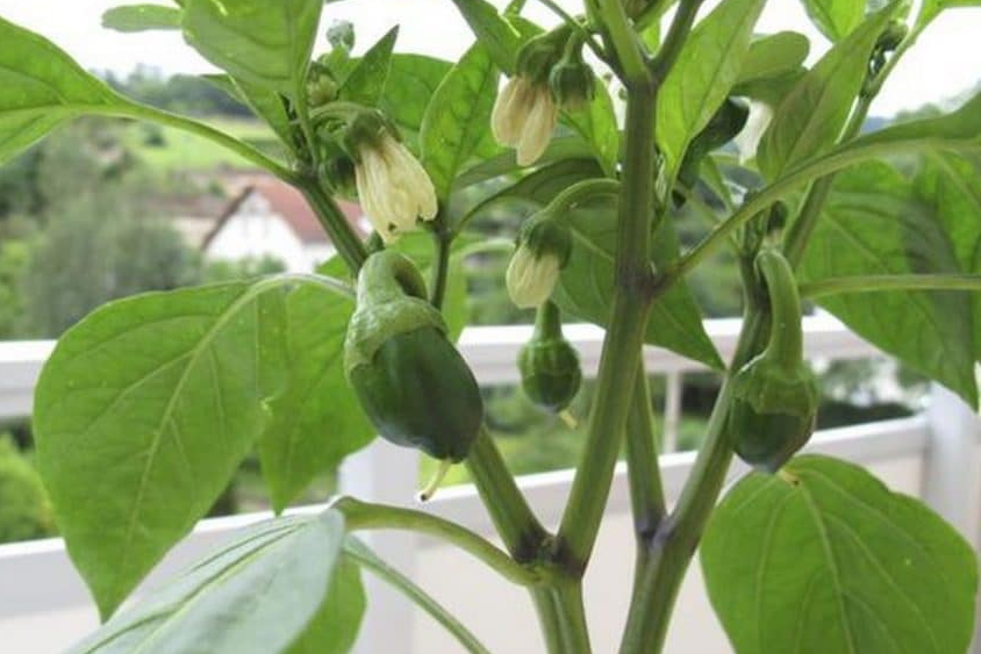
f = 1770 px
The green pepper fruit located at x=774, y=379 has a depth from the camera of 15 in.
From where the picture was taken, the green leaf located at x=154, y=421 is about 17 in away.
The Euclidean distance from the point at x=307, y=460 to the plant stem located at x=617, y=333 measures 5 in.
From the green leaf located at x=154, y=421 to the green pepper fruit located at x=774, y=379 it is 6 in.
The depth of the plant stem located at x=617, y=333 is 15 in.
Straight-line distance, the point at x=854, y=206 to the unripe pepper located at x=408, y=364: 7 in.
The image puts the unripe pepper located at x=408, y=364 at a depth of 13 in.
